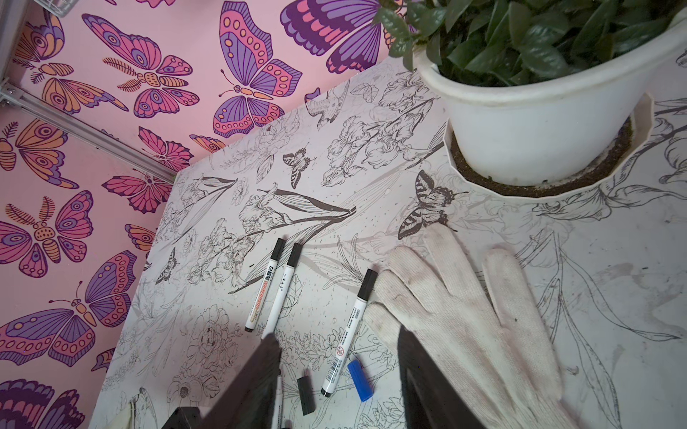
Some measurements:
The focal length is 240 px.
What lateral offset separates the glove located at (465,315) from the gripper's fingertips?
(1) right: 0.119 meters (2) left: 0.119 meters
(1) right: 0.119 meters
Tell me the distance from the viewpoint to the glove located at (465,315).
(1) 0.125 meters (2) 0.069 meters (3) 0.228 meters
(3) 0.228 meters
